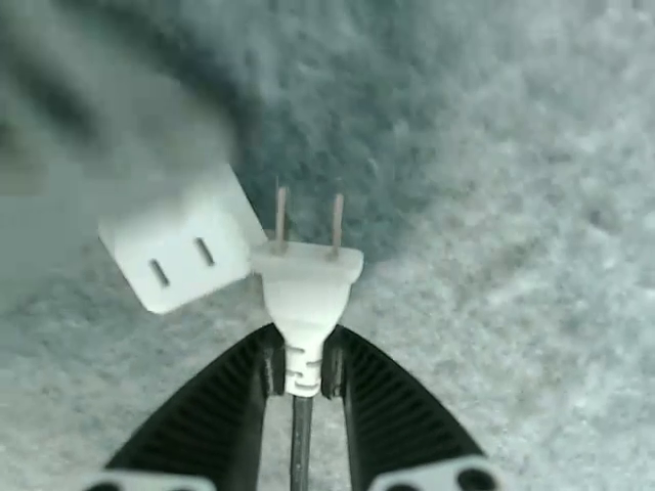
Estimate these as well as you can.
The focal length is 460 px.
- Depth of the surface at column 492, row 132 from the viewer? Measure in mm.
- 117 mm
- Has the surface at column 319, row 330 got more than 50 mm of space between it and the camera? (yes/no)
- yes
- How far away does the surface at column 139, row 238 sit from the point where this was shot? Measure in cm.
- 10.4 cm
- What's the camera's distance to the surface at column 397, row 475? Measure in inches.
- 3.1 in
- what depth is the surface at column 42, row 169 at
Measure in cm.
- 11.6 cm
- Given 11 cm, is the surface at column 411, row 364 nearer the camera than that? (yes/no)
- no
